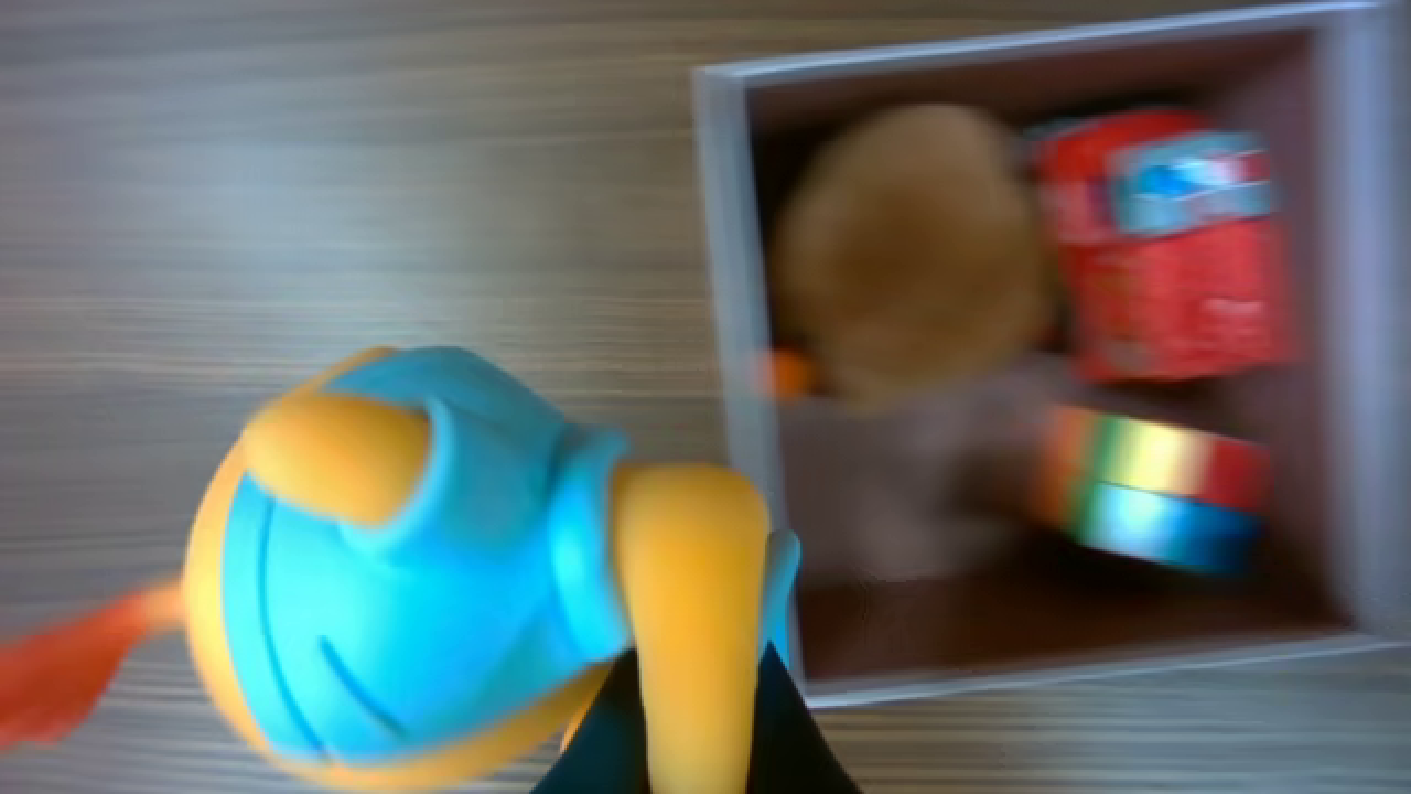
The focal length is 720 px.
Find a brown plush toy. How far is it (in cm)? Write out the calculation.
Location: (909, 256)
Endpoints: (900, 108), (917, 390)
Apparent size = √((917 − 900)² + (390 − 108)²) = 283 px
Real size ≈ 9.1 cm
Distance from the camera = focal length × real size / apparent size = 720 × 9.1 / 283 = 23.2 cm
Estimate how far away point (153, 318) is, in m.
0.298
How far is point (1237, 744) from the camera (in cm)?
31.8
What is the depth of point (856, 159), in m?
0.231
